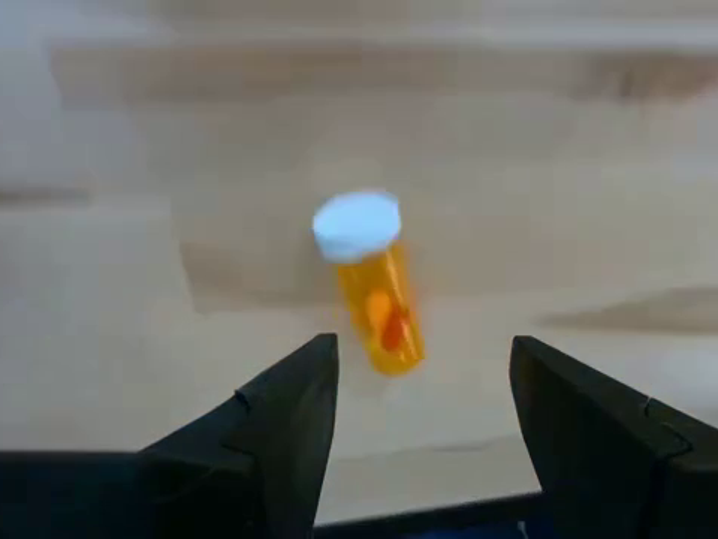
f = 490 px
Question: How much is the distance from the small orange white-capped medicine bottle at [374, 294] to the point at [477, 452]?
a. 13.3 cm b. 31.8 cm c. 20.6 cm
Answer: a

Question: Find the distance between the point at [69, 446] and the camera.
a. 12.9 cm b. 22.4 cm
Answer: b

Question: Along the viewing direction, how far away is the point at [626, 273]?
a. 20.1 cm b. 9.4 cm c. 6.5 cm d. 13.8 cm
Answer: a

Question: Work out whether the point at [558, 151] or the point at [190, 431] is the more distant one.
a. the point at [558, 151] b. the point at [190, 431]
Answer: a

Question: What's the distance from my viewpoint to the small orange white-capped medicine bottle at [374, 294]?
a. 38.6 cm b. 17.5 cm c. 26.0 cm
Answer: b

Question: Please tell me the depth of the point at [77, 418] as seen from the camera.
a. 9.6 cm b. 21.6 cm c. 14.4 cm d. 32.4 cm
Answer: b

